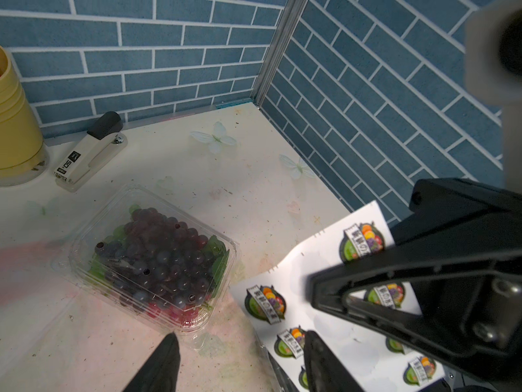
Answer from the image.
Without any mirroring error, which side of the gripper does the stapler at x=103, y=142 show up on in the camera image, right or left?
Left
If grasping right here misses the stapler, should the retry be further to the right or left in the camera view?
Left
